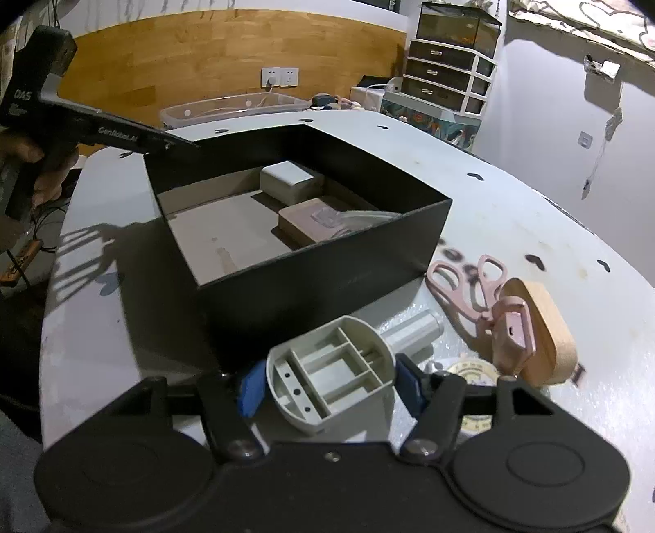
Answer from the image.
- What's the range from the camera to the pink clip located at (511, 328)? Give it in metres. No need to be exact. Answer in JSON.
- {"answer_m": 0.16}
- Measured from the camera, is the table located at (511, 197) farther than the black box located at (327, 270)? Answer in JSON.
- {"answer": true}
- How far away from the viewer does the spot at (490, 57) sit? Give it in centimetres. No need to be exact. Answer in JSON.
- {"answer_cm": 87}
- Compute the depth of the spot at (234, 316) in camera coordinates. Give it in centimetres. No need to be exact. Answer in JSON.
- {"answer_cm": 14}
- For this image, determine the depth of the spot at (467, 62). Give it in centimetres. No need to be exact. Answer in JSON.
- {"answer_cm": 85}
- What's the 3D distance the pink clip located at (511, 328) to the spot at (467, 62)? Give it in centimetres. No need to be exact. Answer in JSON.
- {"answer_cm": 117}
